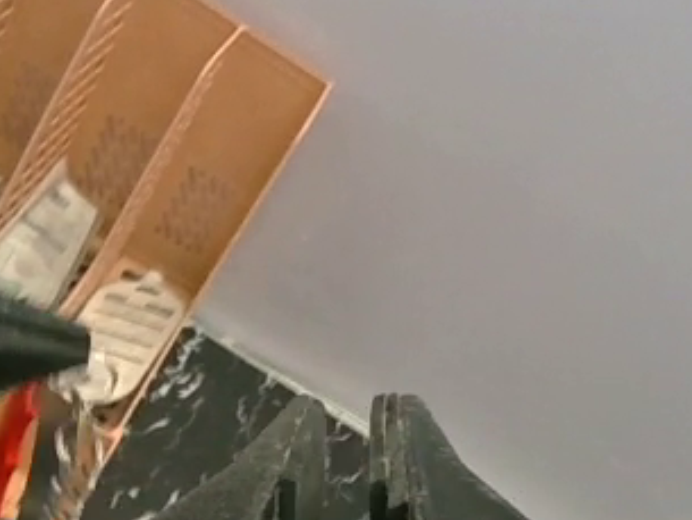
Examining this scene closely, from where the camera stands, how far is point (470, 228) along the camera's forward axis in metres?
0.765

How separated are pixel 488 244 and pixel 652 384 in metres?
0.200

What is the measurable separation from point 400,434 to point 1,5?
671mm

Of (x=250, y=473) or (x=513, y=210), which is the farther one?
(x=513, y=210)

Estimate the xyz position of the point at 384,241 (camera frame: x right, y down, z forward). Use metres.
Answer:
(0.035, -0.016, 0.795)

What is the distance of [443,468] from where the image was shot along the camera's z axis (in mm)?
105

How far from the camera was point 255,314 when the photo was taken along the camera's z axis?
0.868 meters

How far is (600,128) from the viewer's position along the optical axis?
69.2 cm

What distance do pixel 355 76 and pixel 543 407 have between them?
35.5cm

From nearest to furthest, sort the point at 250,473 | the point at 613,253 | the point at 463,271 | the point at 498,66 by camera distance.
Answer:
the point at 250,473
the point at 498,66
the point at 613,253
the point at 463,271

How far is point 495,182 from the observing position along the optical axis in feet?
2.425

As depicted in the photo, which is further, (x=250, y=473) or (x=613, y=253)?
(x=613, y=253)

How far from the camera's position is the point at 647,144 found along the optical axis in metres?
0.686

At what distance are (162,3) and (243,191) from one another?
6.56 inches

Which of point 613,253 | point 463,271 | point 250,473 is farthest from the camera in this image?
point 463,271

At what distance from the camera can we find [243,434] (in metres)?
0.783

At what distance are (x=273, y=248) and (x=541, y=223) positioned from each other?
9.70 inches

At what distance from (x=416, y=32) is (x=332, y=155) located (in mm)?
130

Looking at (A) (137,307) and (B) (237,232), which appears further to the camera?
(A) (137,307)

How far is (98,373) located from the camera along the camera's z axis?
0.699m

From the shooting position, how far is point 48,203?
30.66 inches

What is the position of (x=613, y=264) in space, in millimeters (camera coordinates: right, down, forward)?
(226, 4, 743)

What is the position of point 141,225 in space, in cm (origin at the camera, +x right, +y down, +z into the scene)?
(-18.4, -3.0, 82.2)
